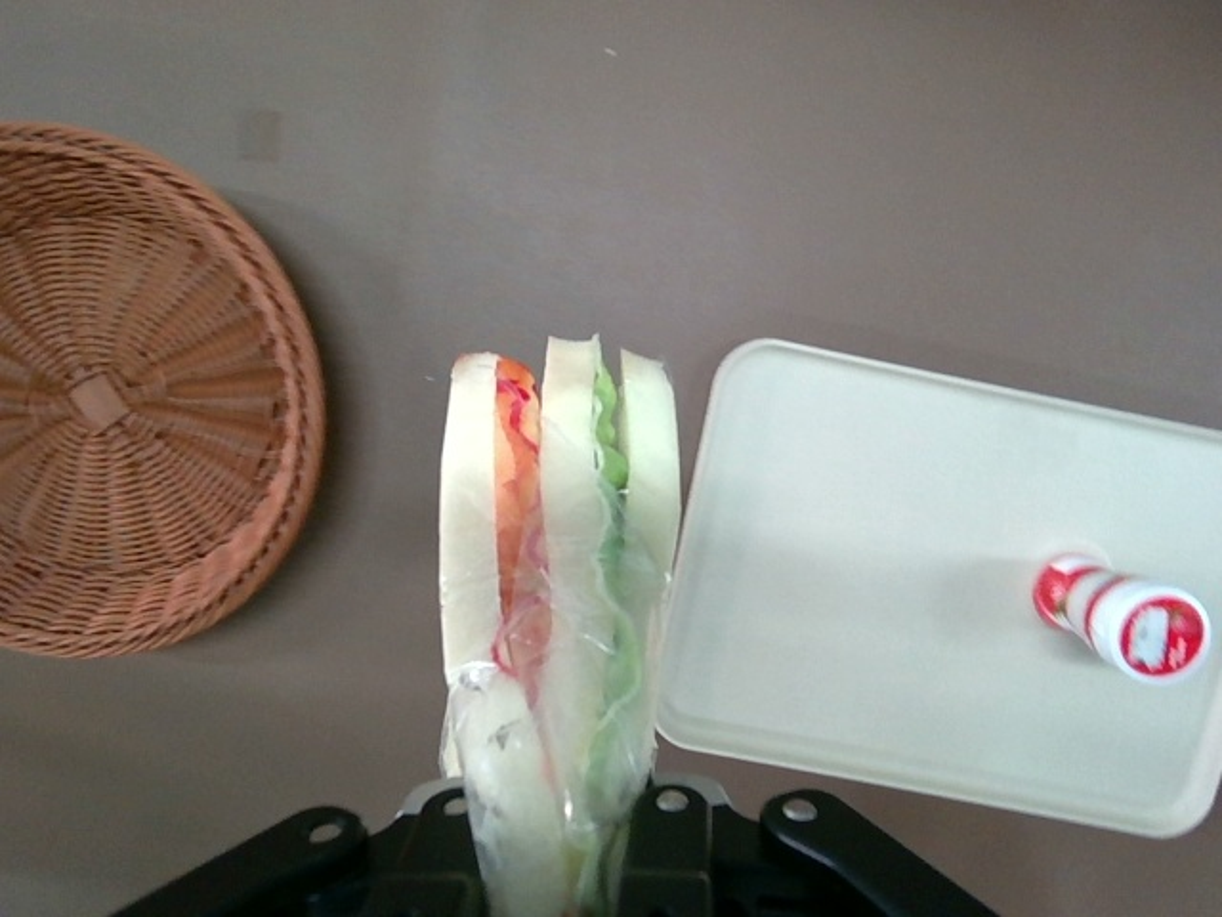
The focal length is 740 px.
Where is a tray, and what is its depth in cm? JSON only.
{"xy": [839, 650], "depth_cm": 47.6}
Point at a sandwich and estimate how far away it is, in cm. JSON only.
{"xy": [556, 553], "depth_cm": 12.8}
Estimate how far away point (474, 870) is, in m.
0.095
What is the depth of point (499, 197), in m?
0.445
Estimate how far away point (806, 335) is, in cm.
45.4
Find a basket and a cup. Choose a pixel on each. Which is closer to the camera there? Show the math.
Basket: pixel (230, 499), depth ≈ 45.3 cm
Cup: pixel (1127, 623), depth ≈ 39.0 cm
Compare the depths: 39.0 < 45.3
Closer to the camera: cup
